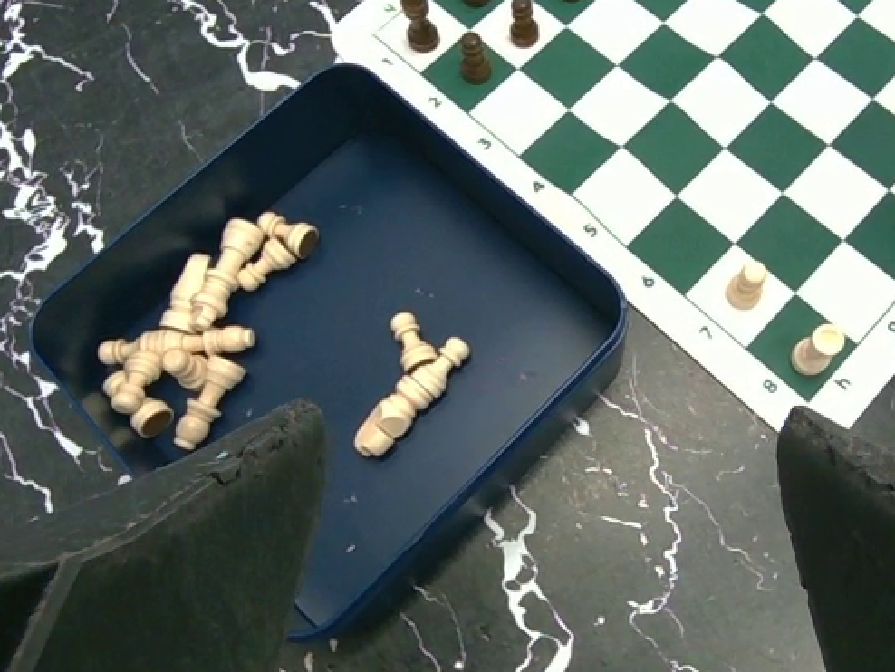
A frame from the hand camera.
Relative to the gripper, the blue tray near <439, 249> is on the left.
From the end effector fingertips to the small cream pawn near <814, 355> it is 22.1 cm.
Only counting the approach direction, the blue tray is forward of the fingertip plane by 18.9 cm.
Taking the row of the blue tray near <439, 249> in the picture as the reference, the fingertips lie below it.
